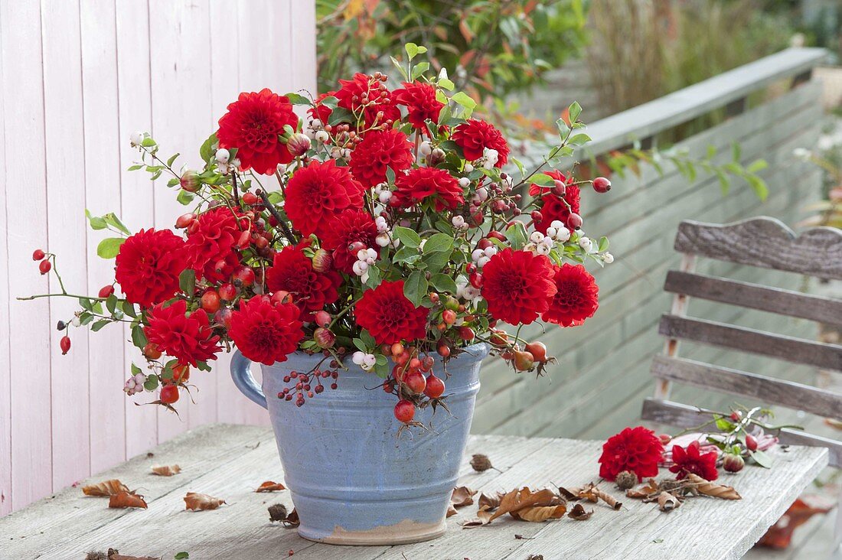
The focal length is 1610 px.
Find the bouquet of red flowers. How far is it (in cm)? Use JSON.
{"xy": [350, 242], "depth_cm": 146.9}
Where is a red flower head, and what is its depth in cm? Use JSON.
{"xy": [258, 130], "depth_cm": 147.2}
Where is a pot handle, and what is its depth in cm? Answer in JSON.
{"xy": [246, 379], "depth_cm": 165.2}
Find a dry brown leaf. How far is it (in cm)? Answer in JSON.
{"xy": [540, 512], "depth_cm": 165.2}
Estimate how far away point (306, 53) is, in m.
2.206
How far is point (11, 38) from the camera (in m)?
1.709
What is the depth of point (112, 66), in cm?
185.9
